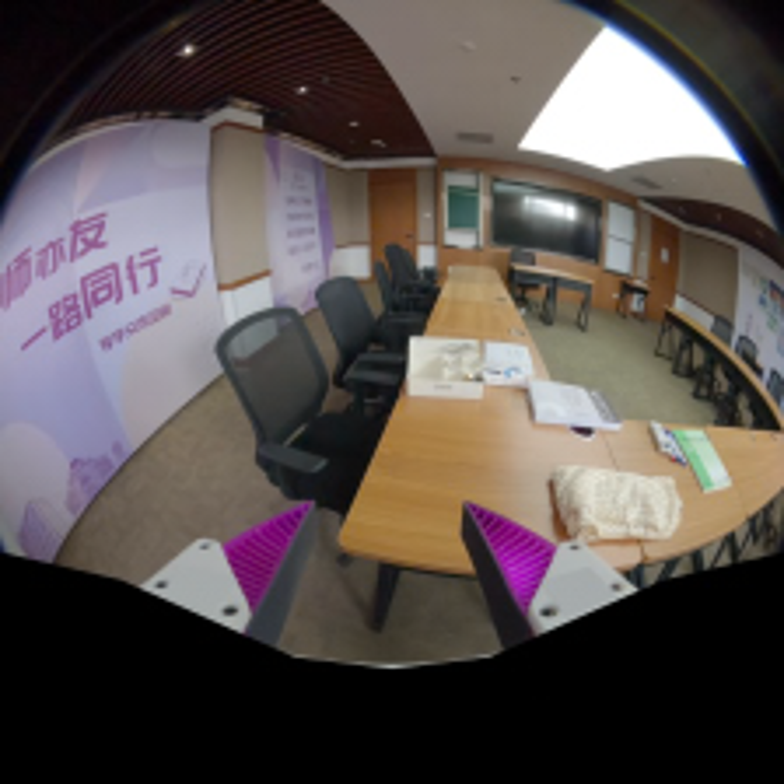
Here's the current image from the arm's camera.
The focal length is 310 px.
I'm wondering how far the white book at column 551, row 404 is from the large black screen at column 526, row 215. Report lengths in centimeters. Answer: 542.2
